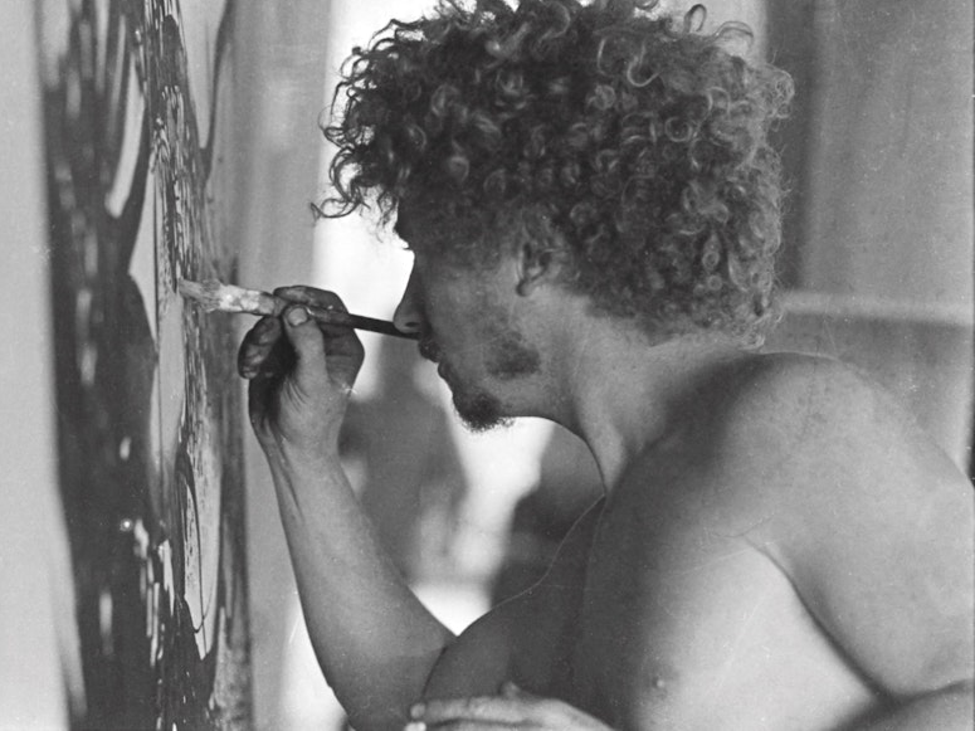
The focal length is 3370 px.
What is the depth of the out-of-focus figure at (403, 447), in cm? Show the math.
Opposite edges: (379, 340), (415, 584)
True span ≈ 16.2 cm
Span in pixels = √((415 − 379)² + (584 − 340)²) = 247 px
Distance = focal length × true span / span in pixels = 3370 × 16.2 / 247 = 221.0 cm
